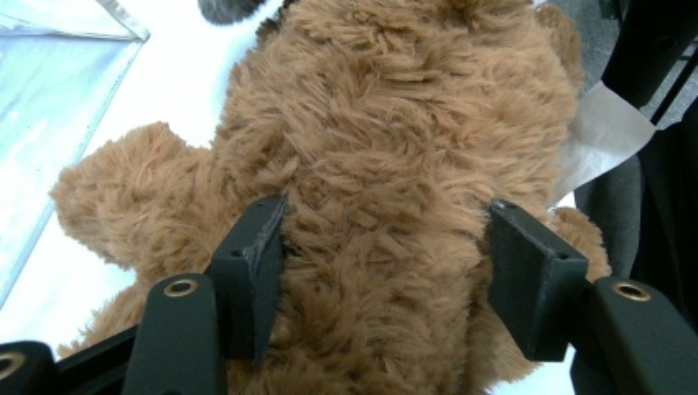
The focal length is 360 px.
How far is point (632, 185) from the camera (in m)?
0.286
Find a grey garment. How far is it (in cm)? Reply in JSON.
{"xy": [609, 196], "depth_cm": 28.8}
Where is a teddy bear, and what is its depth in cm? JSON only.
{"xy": [399, 114], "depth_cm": 9.7}
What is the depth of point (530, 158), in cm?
10.6
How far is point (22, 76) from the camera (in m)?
0.263
